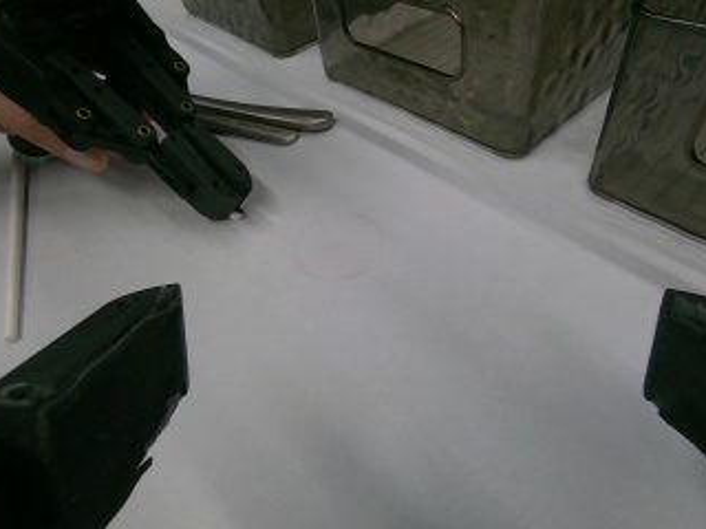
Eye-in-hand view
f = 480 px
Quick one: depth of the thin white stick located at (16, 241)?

24.2 centimeters

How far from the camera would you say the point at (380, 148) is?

24.7 centimeters

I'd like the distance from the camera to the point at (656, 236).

18.4 centimeters

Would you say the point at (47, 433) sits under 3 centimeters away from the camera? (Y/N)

N

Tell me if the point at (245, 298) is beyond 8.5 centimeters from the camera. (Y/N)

Y

